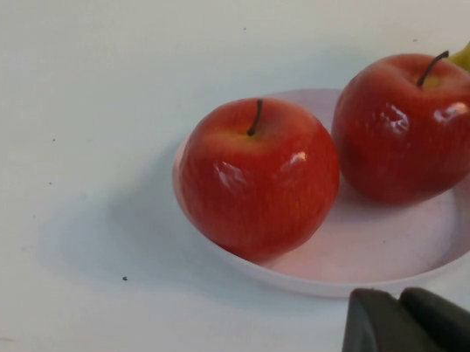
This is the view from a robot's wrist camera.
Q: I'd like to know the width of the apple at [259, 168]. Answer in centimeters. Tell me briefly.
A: My estimate is 8 cm.
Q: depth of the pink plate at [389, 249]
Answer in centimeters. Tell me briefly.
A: About 29 cm from the camera.
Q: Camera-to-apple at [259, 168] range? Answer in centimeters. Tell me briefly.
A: Estimated at 24 cm.
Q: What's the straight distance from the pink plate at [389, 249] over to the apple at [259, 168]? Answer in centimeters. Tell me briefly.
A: Approximately 10 cm.
